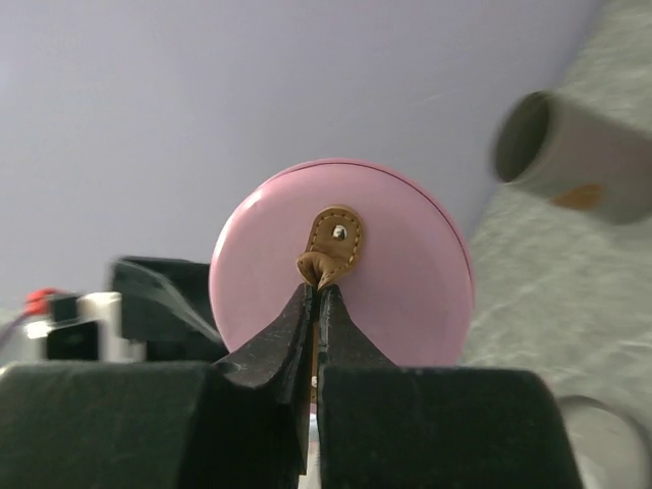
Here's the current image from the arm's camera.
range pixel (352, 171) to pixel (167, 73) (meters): 0.58
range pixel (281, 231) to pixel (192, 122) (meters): 0.57
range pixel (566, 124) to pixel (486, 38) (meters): 0.32
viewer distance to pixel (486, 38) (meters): 0.61
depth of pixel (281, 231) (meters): 0.15
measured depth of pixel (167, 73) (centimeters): 61
